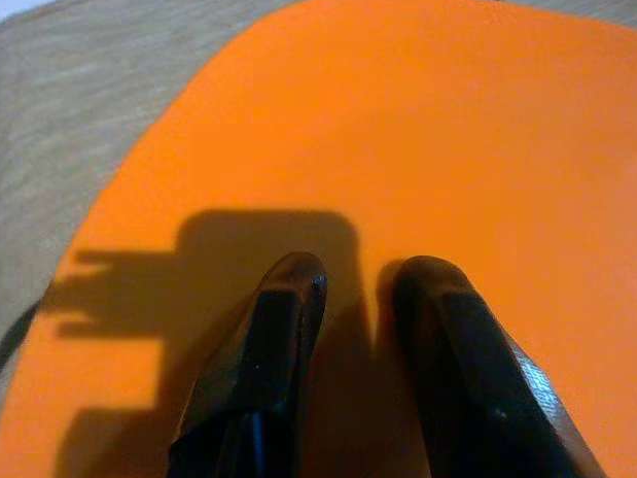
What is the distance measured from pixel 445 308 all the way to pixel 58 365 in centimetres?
8.7

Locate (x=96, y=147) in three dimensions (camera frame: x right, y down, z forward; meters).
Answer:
(-0.075, -0.031, 0.139)

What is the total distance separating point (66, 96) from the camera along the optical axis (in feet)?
0.525

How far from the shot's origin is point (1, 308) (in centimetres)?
10.6

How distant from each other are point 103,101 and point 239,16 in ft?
0.218

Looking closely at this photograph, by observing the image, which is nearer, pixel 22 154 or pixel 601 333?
pixel 601 333

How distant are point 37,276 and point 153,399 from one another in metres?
0.050

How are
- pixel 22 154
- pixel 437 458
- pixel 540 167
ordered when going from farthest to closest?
pixel 22 154
pixel 540 167
pixel 437 458

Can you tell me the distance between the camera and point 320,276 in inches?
3.77

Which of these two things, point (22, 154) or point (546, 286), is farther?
point (22, 154)

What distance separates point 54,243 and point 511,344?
118 mm

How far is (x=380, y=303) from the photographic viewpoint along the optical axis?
0.104 m

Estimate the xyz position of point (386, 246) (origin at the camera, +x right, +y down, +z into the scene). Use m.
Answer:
(0.018, 0.002, 0.111)

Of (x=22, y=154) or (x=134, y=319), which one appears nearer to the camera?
(x=134, y=319)

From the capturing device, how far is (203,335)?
0.321 feet

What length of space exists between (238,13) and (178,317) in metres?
0.139

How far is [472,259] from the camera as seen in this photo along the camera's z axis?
109 mm

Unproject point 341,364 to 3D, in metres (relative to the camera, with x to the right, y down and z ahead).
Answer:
(0.005, 0.029, 0.096)

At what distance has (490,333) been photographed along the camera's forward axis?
0.217 ft

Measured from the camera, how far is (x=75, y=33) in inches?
7.30

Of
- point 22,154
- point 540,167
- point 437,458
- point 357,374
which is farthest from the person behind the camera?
point 22,154

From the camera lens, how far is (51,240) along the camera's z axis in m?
0.117

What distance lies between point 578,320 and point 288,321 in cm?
7.7
